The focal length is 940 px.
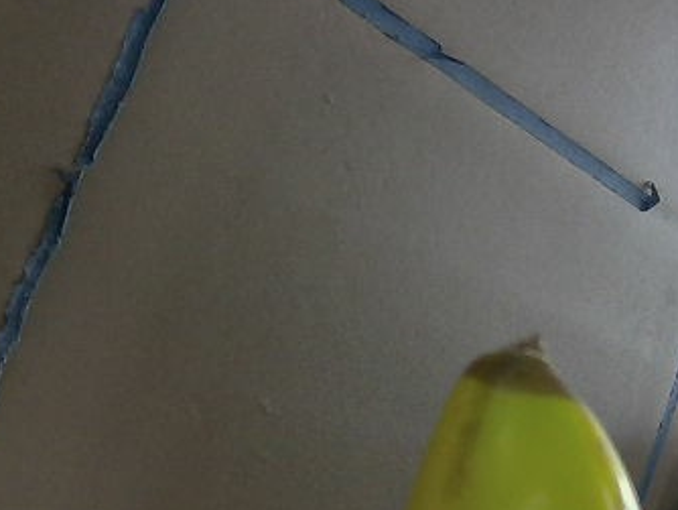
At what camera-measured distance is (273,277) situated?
0.375m

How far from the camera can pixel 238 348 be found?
0.371m

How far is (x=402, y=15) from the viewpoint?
39.1 cm

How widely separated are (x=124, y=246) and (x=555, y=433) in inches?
8.71

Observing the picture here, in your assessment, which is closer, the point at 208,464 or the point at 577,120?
the point at 208,464

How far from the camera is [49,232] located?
12.58 inches

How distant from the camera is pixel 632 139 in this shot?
498 mm

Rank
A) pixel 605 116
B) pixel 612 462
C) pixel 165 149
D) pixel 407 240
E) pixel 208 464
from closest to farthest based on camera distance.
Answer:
pixel 612 462, pixel 165 149, pixel 208 464, pixel 407 240, pixel 605 116

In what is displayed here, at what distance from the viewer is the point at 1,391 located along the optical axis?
319mm

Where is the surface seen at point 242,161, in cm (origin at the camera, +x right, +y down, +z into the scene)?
(-3.6, -3.5, 35.8)

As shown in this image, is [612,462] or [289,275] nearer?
[612,462]

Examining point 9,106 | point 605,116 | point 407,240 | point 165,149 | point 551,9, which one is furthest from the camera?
point 605,116

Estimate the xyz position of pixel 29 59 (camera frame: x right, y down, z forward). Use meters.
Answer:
(-0.097, -0.061, 0.306)

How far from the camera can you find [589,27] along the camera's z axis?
46.2cm

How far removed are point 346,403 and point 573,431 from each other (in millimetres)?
266

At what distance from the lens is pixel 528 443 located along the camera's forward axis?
145 mm

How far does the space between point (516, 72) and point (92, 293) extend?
0.220 meters

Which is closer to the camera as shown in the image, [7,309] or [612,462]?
[612,462]

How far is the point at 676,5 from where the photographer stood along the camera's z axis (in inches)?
19.77

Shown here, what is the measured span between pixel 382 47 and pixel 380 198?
63mm

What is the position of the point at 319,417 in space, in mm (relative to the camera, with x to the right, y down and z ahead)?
(-8, 68, 401)

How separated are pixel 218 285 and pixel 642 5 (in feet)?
0.915

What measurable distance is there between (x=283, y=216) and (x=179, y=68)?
0.233 feet
